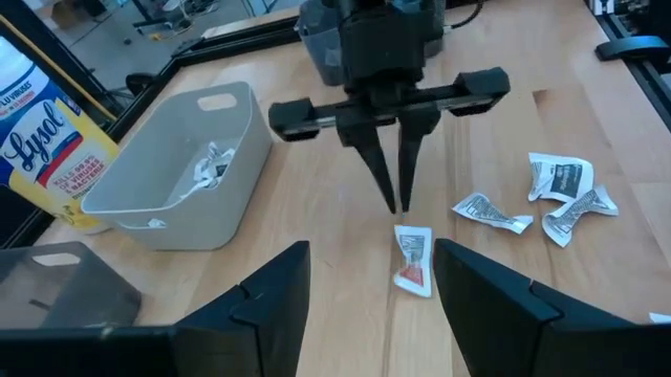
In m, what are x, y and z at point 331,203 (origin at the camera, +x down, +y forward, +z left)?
(0.012, 0.348, 0.007)

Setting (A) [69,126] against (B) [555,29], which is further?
(B) [555,29]

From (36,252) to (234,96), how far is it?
0.851 feet

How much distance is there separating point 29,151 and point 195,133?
0.180 m

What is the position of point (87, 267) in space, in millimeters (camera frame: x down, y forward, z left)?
(64, 282, 211)

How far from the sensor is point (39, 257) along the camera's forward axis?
321mm

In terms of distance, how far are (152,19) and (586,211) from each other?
487.0 centimetres

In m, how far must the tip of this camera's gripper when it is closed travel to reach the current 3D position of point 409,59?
0.150

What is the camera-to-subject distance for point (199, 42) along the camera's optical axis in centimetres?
75.3

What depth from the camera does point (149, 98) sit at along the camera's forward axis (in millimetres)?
652

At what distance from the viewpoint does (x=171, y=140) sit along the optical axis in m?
0.447

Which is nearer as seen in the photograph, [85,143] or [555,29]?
[85,143]

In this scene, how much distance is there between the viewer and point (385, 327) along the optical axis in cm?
25.1

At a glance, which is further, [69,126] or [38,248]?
[69,126]

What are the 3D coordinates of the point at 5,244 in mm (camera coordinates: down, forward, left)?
(69, 442, 437)

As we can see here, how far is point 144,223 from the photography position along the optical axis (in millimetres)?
320

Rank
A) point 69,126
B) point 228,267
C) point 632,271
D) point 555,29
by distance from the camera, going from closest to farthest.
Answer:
point 632,271 → point 228,267 → point 69,126 → point 555,29

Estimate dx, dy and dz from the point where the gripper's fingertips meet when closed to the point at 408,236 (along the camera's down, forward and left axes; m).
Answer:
(0.019, 0.185, -0.051)

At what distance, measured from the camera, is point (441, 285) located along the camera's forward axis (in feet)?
0.326

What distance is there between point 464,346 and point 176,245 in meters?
0.335

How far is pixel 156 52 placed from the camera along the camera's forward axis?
132.55 inches

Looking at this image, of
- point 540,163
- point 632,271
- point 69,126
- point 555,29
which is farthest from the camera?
point 555,29

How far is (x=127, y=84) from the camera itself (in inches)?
27.37

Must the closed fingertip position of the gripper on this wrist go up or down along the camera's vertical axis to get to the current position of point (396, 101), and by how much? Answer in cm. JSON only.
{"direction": "up", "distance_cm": 8.6}

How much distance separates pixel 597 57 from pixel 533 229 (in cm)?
25.3

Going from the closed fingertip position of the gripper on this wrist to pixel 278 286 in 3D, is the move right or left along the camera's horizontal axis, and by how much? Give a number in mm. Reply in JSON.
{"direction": "left", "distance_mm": 23}

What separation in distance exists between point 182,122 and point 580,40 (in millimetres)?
514
